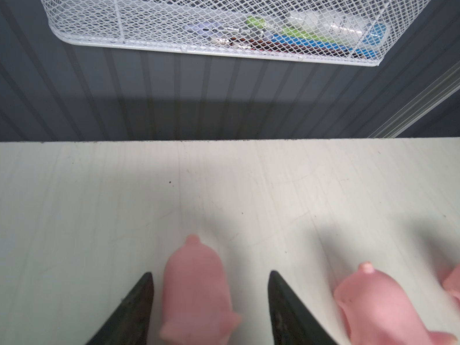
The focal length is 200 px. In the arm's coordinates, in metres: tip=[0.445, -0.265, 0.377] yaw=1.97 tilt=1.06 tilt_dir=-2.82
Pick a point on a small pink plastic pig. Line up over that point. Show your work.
Small pink plastic pig: pixel (382, 320)
Spot straight below the gripper: (205, 286)
Gap right in the image ≈ 0.078 m
Gap up in the image ≈ -0.014 m
Image right, in the arm's axes = (cos(yaw), sin(yaw)) = (cos(1.97), sin(1.97)) = (-0.389, 0.921)
Image up, in the arm's axes = (-sin(yaw), cos(yaw)) = (-0.921, -0.389)
Move = gap right · image right + gap up · image up = 0.078 · (-0.389, 0.921) + (-0.014) · (-0.921, -0.389) = (-0.017, 0.077) m
Target = tip + move = (0.445, -0.265) + (-0.017, 0.077) = (0.428, -0.188) m
Distance to move = √((-0.017)² + 0.077²) = 0.079 m
Lined up to begin with (within 0.02 m)? 0.079 ≥ 0.02, so no
